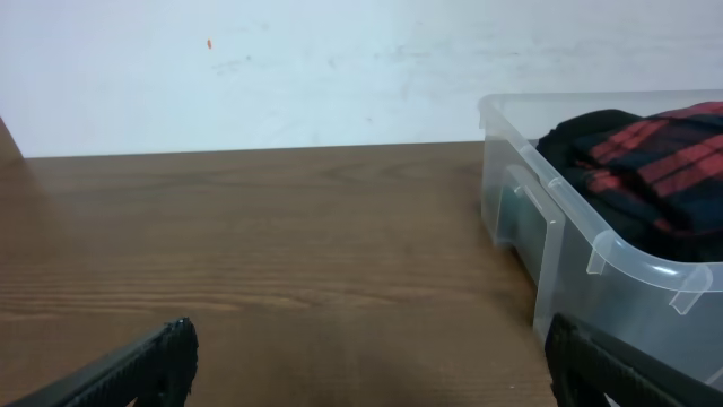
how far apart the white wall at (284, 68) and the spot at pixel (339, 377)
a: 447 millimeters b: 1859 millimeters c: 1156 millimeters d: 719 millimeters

a

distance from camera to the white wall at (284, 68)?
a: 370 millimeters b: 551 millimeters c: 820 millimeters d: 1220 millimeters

b

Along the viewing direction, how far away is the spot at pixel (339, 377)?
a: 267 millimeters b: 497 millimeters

a

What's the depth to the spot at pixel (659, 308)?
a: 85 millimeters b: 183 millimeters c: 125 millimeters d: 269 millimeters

b

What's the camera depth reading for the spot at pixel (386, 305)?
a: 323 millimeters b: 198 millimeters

a

